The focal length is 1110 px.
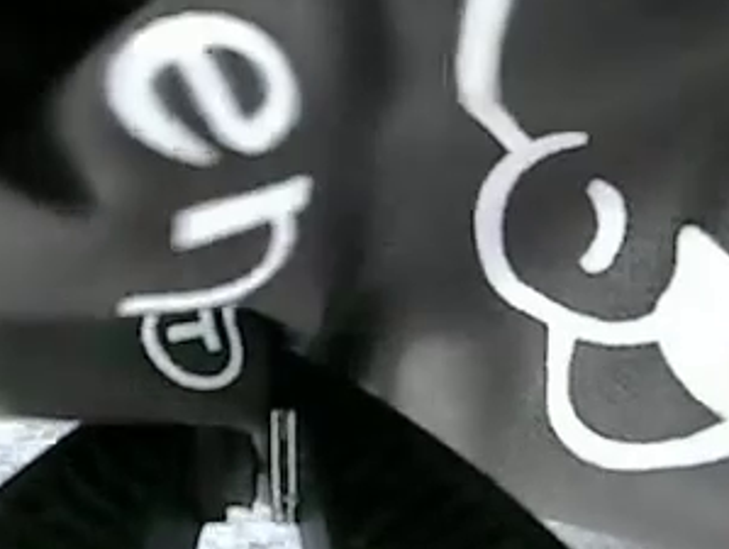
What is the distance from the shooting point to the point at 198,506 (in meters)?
0.118

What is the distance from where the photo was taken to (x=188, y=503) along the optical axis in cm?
11.6

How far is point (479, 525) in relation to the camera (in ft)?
0.339

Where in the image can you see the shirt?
(720, 113)

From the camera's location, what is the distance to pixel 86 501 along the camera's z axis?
0.344 feet
